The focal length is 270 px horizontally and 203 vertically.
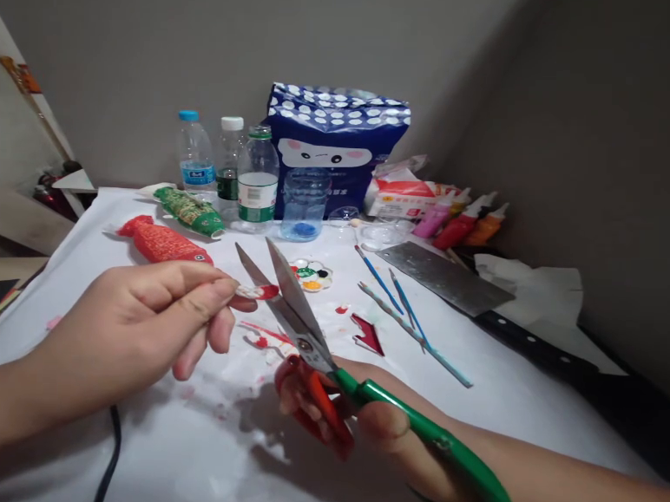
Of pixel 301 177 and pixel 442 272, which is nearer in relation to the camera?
pixel 301 177

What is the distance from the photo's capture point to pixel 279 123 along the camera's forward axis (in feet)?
1.220

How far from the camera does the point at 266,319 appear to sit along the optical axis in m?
0.328

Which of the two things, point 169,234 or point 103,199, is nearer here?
point 169,234

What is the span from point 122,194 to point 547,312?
2.469ft

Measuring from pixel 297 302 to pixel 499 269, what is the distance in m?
0.383

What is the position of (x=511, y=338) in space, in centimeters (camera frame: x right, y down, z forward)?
(18.8, 13.0, 38.4)

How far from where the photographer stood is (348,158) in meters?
0.441

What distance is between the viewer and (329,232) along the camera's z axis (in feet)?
1.663

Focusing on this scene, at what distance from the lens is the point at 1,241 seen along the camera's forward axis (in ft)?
3.808

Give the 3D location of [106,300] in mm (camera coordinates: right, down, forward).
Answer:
(-97, 29, 97)

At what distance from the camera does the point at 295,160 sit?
43.7 centimetres

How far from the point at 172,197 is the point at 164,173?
0.161 m

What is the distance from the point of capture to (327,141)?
399 millimetres

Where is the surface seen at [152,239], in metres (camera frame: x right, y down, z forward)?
(-0.246, -0.018, 0.322)

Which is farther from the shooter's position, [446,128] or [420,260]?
[446,128]

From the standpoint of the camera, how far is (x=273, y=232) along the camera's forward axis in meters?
0.484

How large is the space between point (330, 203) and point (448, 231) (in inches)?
7.98

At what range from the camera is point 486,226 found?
1.712ft

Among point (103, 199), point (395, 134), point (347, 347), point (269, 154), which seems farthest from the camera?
point (103, 199)

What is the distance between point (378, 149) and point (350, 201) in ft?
0.432

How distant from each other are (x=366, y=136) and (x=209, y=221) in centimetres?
29.3

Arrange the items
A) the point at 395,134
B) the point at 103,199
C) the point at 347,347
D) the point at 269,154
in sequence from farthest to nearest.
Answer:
the point at 103,199 > the point at 395,134 > the point at 269,154 > the point at 347,347
